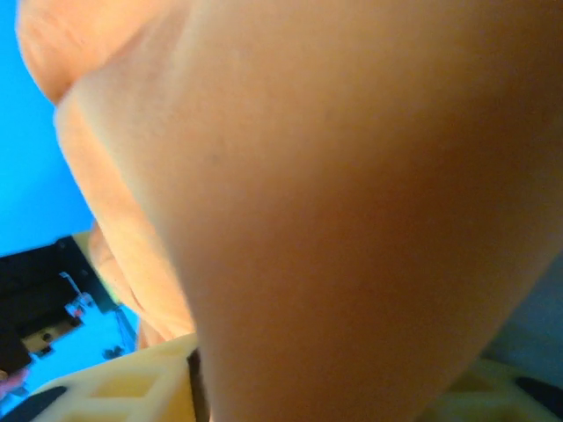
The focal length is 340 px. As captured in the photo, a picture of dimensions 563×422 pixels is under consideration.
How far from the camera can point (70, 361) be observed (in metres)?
0.644

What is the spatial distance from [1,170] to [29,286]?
431 mm

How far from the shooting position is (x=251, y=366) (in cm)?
6.8

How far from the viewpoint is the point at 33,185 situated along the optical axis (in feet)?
1.797

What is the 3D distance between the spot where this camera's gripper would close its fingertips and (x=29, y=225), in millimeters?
620

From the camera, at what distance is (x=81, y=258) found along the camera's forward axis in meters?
0.233

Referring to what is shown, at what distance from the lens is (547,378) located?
0.211ft

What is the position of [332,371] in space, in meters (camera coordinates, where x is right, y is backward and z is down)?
(0.009, -0.063, 0.030)

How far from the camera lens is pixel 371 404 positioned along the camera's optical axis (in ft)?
0.206

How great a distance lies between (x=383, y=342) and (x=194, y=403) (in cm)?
4.6

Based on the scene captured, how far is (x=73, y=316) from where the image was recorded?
0.233m

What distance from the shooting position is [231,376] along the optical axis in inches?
2.68

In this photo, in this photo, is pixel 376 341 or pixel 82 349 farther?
pixel 82 349

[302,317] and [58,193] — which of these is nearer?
[302,317]

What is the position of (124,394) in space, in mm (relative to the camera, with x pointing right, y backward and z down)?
(-33, -70, 38)

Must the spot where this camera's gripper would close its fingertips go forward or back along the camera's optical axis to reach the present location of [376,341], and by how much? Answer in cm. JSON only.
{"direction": "back", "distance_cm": 2.9}

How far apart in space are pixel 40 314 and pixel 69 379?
182 mm

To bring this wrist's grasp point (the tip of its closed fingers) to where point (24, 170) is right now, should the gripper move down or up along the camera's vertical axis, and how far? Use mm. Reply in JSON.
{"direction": "up", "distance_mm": 102}

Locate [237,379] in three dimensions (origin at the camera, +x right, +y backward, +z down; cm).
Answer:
(-0.9, -6.8, 3.3)

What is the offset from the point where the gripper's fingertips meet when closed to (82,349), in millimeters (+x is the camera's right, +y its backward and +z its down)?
(-390, -560, 229)

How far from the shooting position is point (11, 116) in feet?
1.701

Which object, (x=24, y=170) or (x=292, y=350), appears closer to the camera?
(x=292, y=350)

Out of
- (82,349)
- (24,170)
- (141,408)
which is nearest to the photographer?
(141,408)

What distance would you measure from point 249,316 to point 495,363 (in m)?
0.051

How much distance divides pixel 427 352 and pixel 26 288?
238 mm

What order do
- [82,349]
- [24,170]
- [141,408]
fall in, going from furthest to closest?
[82,349] > [24,170] > [141,408]

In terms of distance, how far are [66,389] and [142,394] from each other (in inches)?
0.53
